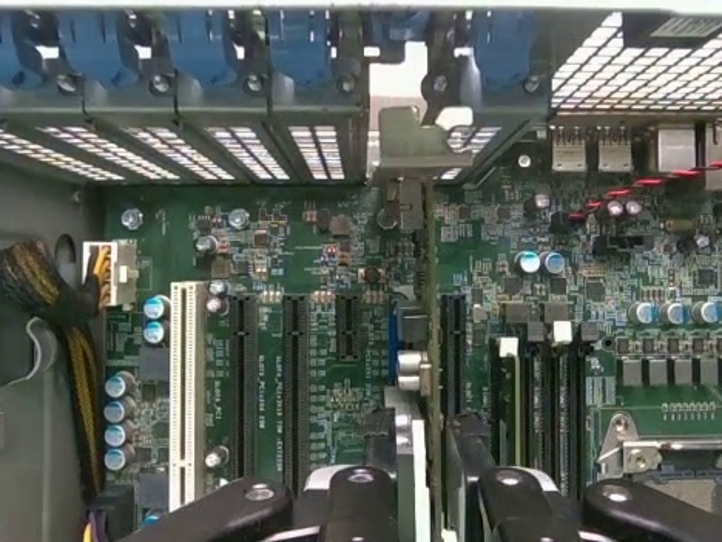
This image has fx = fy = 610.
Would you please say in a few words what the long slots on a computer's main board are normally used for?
Connecting expansion cards

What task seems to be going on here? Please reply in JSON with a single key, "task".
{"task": "inserting or removing an expansion card in a computer"}

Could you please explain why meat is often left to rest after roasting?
Resting helps the meat keep more of its juices when it is sliced.

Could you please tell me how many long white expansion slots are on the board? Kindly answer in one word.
One

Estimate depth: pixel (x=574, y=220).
about 0.224 meters

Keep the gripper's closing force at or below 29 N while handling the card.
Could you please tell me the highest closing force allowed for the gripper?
29 N

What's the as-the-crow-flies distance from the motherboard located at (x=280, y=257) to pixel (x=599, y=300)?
about 0.129 meters

